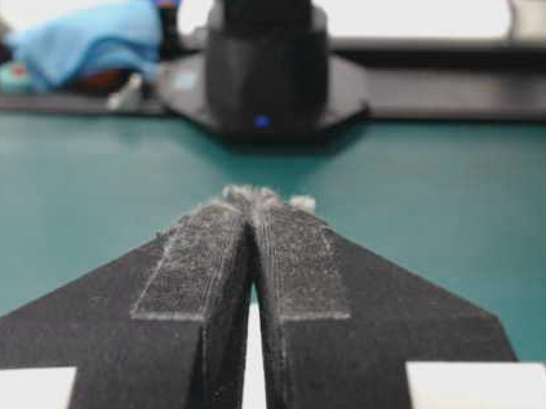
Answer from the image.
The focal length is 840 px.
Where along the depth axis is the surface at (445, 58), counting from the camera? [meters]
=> 0.930m from the camera.
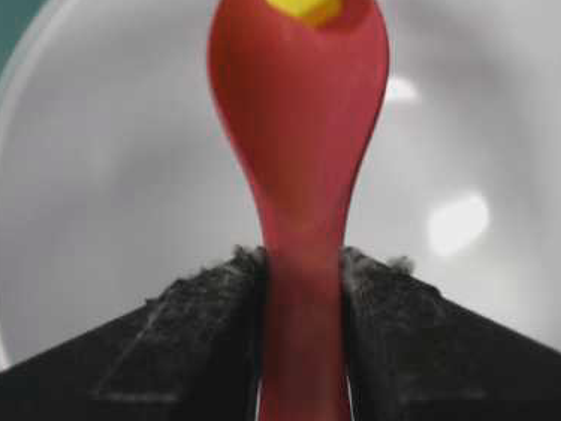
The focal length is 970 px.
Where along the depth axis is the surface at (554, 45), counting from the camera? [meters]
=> 0.229m from the camera.
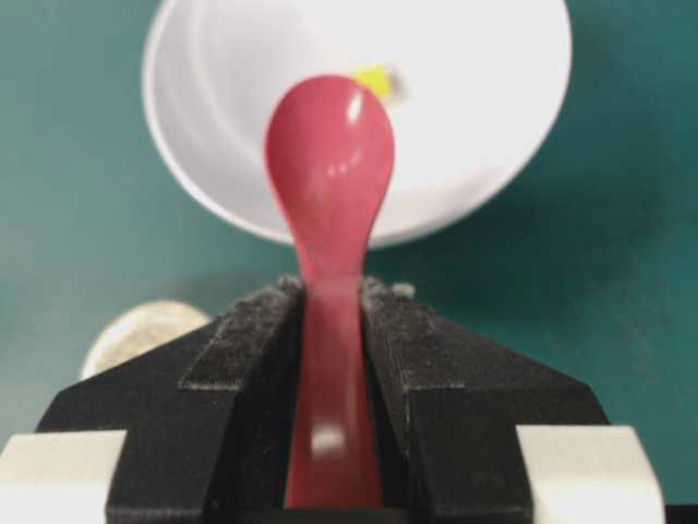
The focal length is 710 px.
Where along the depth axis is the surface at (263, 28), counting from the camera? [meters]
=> 0.310m from the camera.
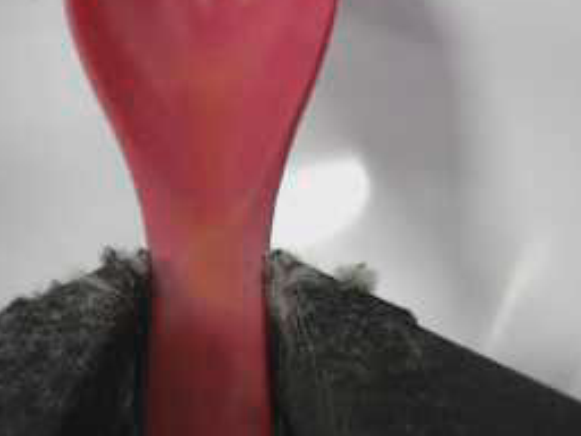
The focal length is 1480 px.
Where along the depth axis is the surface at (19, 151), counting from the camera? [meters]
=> 0.254m from the camera.
